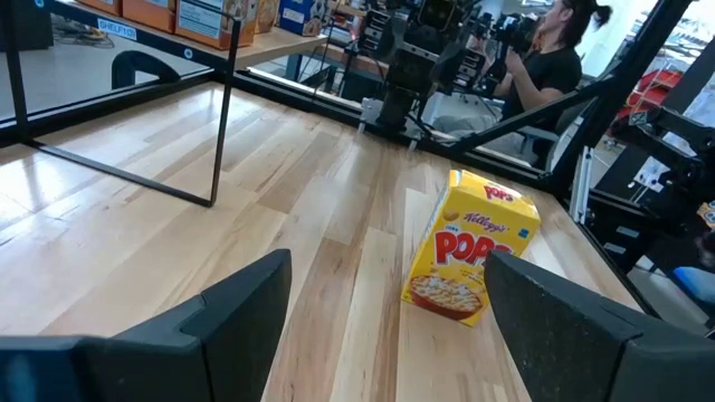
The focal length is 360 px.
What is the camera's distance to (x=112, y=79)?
0.575 meters

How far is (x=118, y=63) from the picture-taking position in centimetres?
57.3

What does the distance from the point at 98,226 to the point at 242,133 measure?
0.917 ft

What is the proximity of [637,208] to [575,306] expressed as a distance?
0.883 metres

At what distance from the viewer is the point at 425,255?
12.21 inches

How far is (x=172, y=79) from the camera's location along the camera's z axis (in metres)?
0.604

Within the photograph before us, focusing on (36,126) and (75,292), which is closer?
(75,292)

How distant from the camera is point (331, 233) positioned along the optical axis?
392 mm

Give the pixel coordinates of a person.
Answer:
(555,60)

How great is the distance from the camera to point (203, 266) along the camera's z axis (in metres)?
0.298

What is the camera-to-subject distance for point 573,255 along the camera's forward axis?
1.737ft

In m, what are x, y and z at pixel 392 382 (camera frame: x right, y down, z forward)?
(0.023, 0.128, 0.258)

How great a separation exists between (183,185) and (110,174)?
0.227ft

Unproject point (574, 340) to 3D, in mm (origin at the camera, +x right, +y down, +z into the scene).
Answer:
(41, 26, 68)

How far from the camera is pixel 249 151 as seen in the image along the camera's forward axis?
505mm

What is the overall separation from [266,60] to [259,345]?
0.364 metres

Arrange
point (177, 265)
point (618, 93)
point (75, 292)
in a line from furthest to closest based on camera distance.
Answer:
point (618, 93) → point (177, 265) → point (75, 292)

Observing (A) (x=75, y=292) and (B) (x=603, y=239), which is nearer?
(A) (x=75, y=292)
